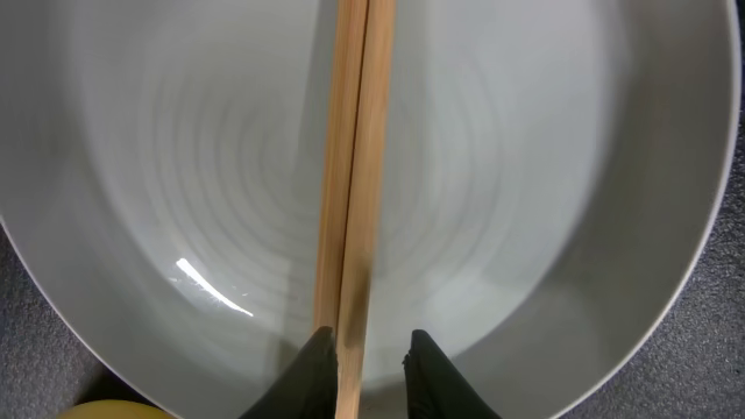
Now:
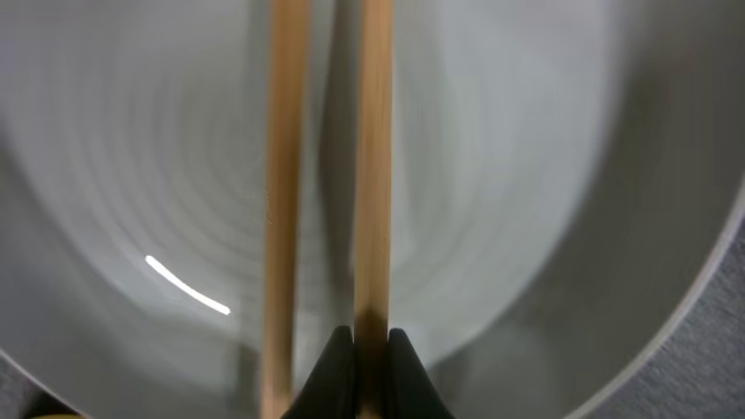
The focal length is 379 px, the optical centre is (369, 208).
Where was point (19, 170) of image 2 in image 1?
[99, 181]
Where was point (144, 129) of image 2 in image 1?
[207, 147]
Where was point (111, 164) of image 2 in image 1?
[175, 177]
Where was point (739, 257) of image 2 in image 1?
[723, 265]
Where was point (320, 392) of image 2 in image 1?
on the gripper
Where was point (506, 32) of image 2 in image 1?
[515, 71]
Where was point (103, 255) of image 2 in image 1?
[162, 255]
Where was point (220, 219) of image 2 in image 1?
[267, 225]
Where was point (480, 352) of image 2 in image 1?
[493, 347]
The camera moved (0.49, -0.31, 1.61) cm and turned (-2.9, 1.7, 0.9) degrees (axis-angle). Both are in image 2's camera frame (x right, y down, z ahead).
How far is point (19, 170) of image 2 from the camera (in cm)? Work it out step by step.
In image 1: (99, 181)
Lens distortion: small
Without the rotation = (99, 181) rotated by (2.9, -1.7, -0.9) degrees = (80, 165)
Disparity in x = 80 − 19 = 61 px
Pixels from centre = 80 − 369 = -289 px
Depth = (focal length × move right − pixels from centre × move ahead) / disparity = (379 × 0.49 − (-289) × 1.61) / 61 = (185.71 − (-465.29)) / 61 = 651 / 61 = 10.7 cm
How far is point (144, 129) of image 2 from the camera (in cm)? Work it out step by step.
In image 1: (207, 147)
Lens distortion: small
Without the rotation = (207, 147) rotated by (2.9, -1.7, -0.9) degrees = (191, 129)
Disparity in x = 191 − 144 = 47 px
Pixels from centre = 191 − 369 = -178 px
Depth = (focal length × move right − pixels from centre × move ahead) / disparity = (379 × 0.49 − (-178) × 1.61) / 47 = (185.71 − (-286.58)) / 47 = 472.29 / 47 = 10.0 cm
